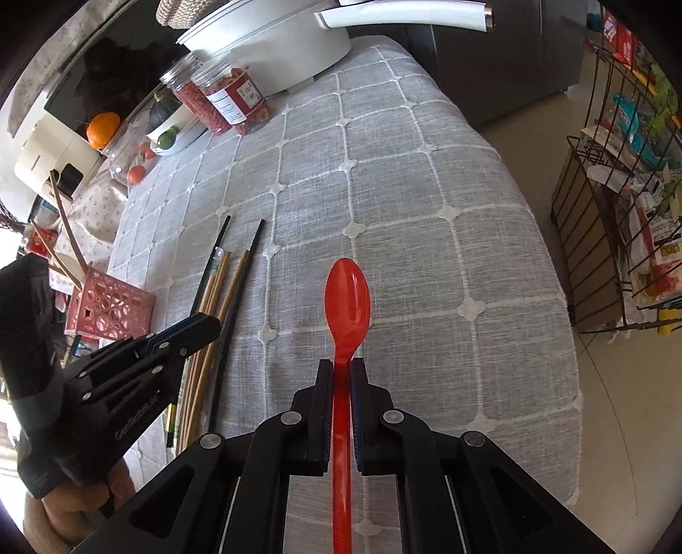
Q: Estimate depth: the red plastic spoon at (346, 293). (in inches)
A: 5.0
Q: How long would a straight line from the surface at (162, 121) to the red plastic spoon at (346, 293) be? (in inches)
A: 18.1
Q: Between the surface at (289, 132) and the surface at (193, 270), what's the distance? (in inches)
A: 7.5
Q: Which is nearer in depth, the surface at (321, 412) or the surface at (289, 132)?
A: surface at (321, 412)
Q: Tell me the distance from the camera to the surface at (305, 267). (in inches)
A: 7.7
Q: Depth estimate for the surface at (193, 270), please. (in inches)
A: 9.6
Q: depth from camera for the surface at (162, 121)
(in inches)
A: 11.4
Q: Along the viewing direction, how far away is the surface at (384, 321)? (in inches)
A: 6.5
